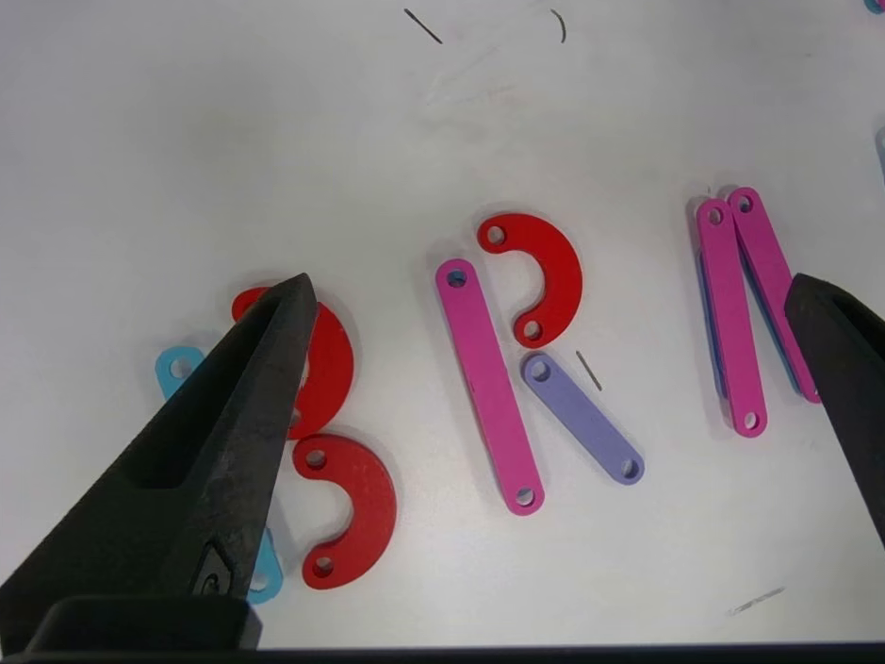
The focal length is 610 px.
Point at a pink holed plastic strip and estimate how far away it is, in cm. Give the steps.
Position in the image: (473, 337)
Endpoints: (450, 261), (529, 513)
Span in the image = √((529 − 450)² + (513 − 261)²) = 264 px
Physical span ≈ 13.1 cm
Distance from the camera = focal length × physical span / span in the image = 610 × 13.1 / 264 = 30.3 cm
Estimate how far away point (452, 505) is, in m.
0.30
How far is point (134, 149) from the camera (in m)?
0.27
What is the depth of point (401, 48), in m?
0.30
